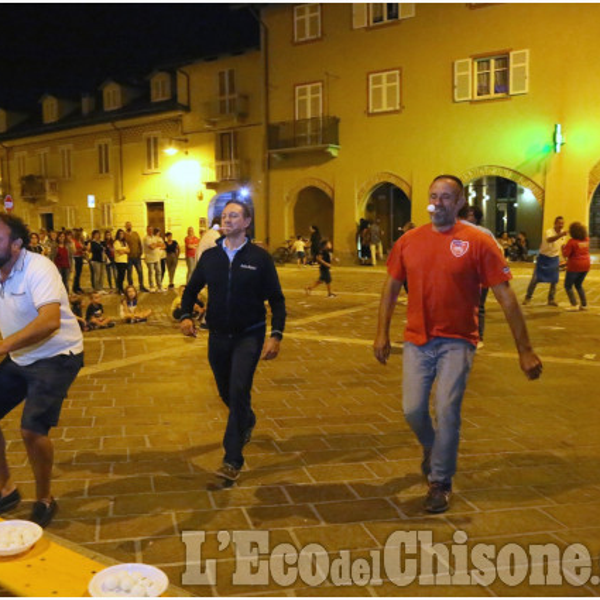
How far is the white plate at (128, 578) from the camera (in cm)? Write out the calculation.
Edges: (89, 580), (168, 580)
Physical span ~ 27.3 cm
Span in the image = 168 - 89 = 79 px
Focal length ~ 660 px
Distance from the camera = focal length * physical span / span in the image = 660 * 27.3 / 79 = 228.1 cm
